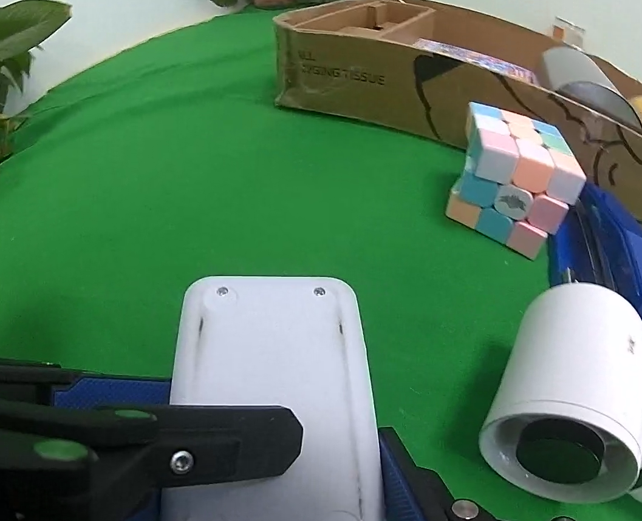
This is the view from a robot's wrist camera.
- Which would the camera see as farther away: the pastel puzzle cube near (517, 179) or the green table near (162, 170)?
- Looks like the green table.
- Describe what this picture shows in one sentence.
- A black and blue gripper is next to a flat white object on a green surface, with a pastel puzzle cube, a white cylindrical object and an open cardboard box nearby.
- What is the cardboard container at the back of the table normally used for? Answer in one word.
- Storage
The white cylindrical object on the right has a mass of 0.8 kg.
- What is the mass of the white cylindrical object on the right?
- The white cylindrical object has a mass of 0.8 kg.
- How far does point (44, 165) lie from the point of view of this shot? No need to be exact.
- Around 12in.
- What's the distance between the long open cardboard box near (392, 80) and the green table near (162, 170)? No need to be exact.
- The distance is about 7in.
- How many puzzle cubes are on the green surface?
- Just one
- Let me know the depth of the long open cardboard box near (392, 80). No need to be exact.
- It's roughly 10in from the lens.
